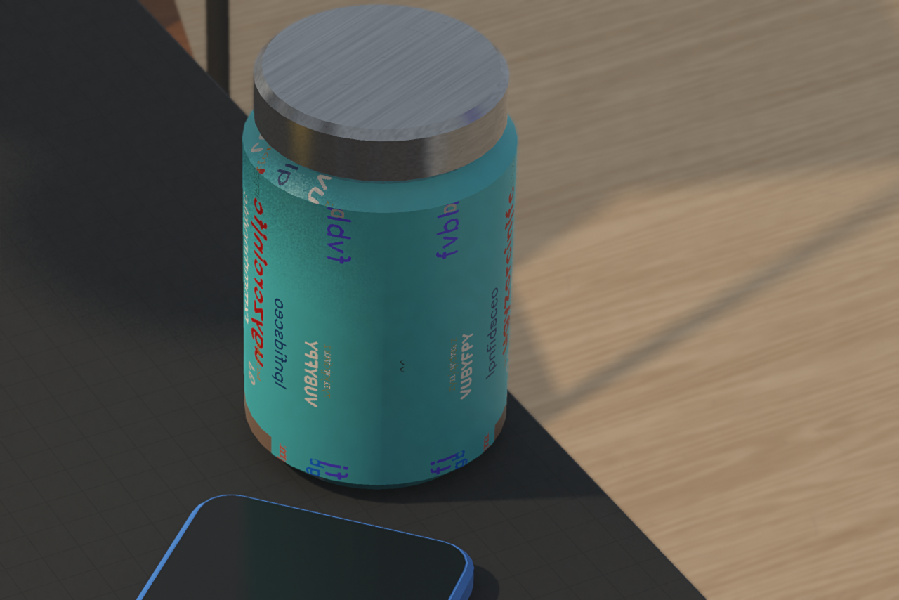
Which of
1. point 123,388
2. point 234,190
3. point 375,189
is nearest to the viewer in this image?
point 375,189

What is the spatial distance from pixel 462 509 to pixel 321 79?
0.376 feet

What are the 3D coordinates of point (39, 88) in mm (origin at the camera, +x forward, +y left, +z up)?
(1074, 117, 60)

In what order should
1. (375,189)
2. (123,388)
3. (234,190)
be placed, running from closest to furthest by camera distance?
(375,189), (123,388), (234,190)

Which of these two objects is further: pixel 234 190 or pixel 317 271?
pixel 234 190

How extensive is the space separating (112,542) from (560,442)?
1.113 m

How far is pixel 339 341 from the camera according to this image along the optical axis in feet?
2.931

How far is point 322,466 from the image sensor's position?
916mm

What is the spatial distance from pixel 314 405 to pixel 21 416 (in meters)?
0.084

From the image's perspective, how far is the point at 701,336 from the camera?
2093 mm

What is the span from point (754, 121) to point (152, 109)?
1244 millimetres

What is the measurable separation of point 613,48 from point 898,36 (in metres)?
0.182

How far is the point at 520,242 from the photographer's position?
2.165 metres

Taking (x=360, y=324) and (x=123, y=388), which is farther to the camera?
(x=123, y=388)

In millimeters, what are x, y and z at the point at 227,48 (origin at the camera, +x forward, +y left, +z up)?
(1694, 100, 113)

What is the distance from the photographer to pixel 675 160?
2.241 m

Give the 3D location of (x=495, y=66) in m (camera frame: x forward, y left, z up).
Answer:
(0.887, -0.011, 0.055)

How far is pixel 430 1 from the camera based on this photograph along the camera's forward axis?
2.387 metres

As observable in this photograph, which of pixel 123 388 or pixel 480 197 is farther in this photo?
pixel 123 388

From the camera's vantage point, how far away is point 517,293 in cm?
212.2

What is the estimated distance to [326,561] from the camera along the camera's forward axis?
0.888m

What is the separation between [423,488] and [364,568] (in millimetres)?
45

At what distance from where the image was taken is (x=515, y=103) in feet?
7.509
